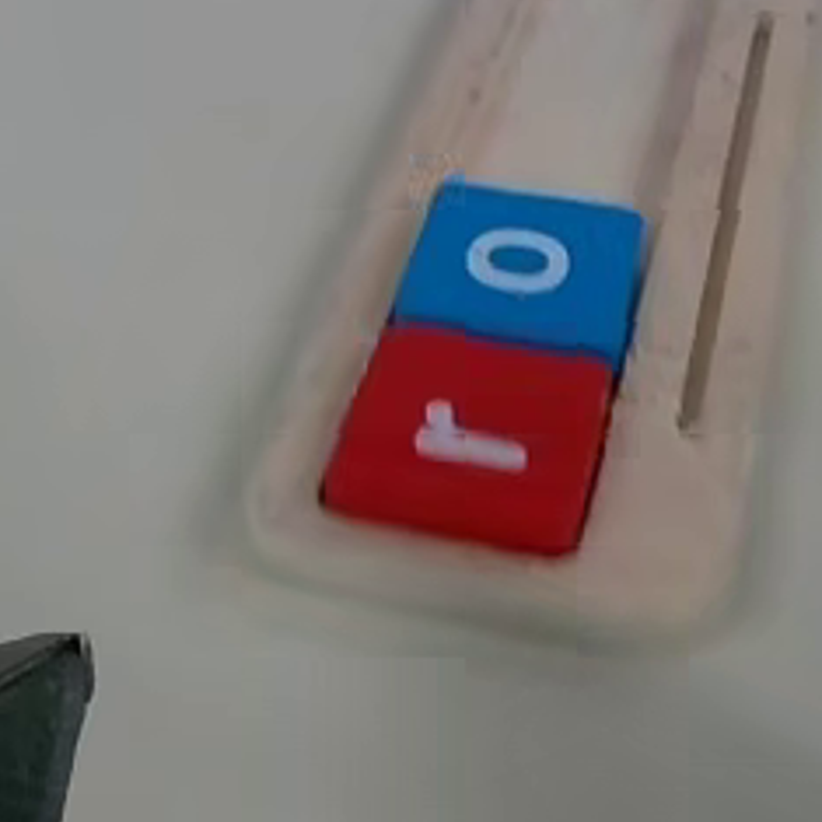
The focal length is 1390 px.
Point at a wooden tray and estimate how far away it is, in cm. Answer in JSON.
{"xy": [624, 61], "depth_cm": 25.6}
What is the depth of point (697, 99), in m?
0.246
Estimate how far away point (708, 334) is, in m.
0.205
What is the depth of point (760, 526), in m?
0.186
